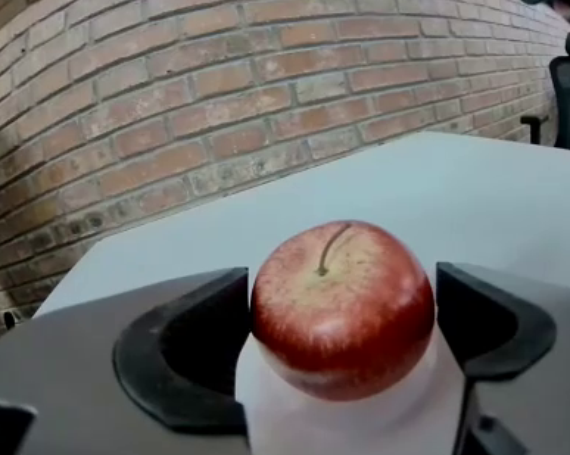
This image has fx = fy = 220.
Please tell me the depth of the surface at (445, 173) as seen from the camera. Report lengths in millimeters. 252 millimeters
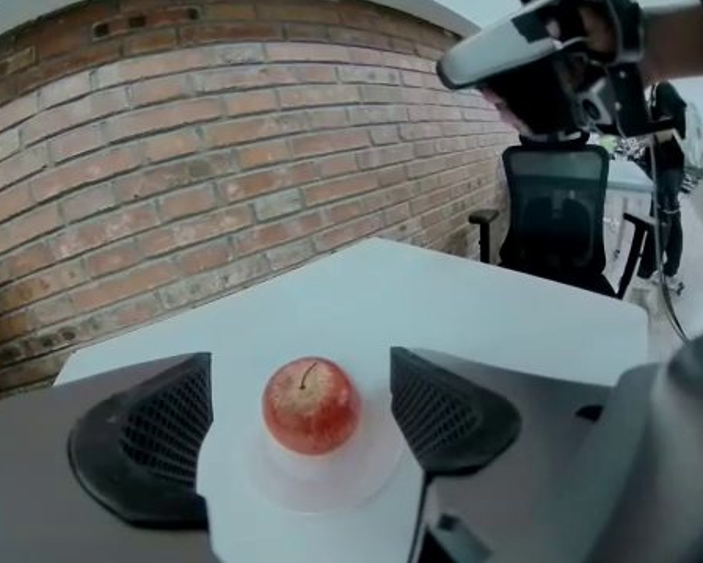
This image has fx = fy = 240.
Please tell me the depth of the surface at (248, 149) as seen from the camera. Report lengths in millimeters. 395 millimeters
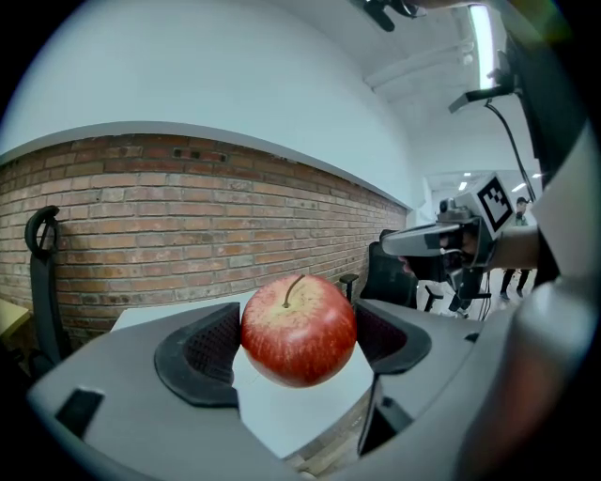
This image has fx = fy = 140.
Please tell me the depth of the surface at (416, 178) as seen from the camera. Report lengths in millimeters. 2191 millimeters
